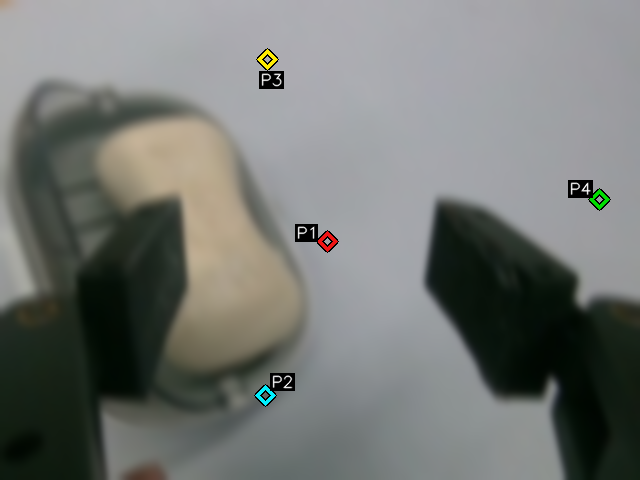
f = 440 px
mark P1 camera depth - 20 centimeters.
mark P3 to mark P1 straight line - 10 centimeters.
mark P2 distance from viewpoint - 18 centimeters.
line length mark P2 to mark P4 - 19 centimeters.
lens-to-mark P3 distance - 23 centimeters.
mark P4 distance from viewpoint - 23 centimeters.
